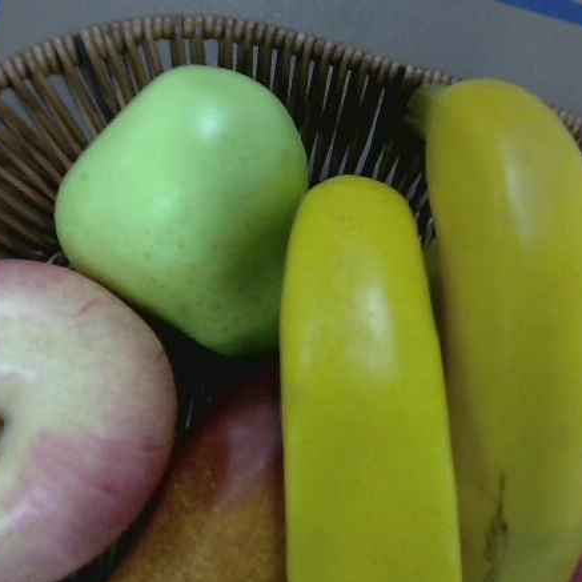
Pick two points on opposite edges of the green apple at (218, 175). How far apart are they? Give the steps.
Real size: about 6.9 cm
Opposite edges: (142, 309), (267, 90)
Apparent size = sqrt((267 - 142)^2 + (309 - 90)^2) = 252 px
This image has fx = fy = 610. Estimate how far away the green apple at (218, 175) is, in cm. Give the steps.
Distance = focal length * real size / apparent size = 610 * 6.9 / 252 = 16.7 cm
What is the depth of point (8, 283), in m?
0.145
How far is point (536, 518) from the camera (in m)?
0.111
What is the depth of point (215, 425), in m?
0.155
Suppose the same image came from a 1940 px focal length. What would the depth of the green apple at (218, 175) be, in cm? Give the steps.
Distance = focal length * real size / apparent size = 1940 * 6.9 / 252 = 53.1 cm
